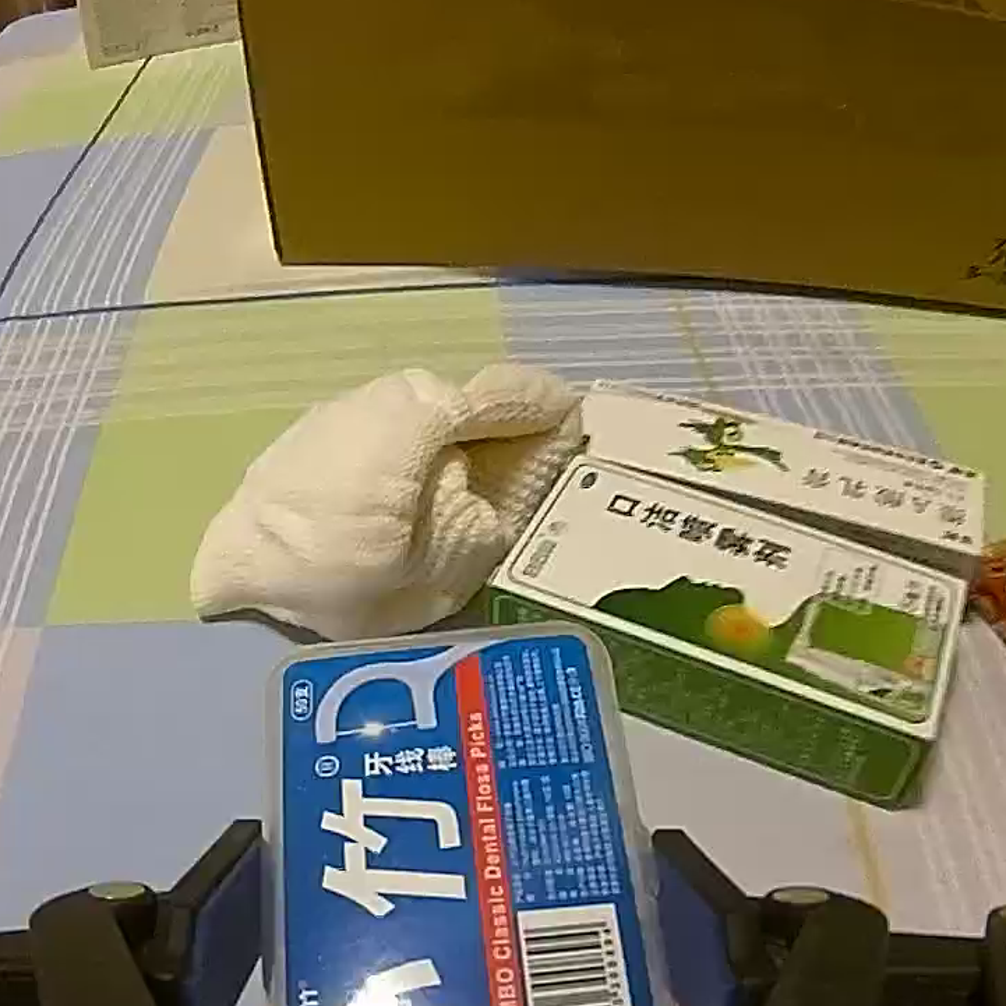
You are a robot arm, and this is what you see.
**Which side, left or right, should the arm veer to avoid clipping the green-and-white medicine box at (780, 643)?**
Left.

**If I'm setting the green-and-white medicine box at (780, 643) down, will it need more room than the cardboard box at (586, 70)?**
No.

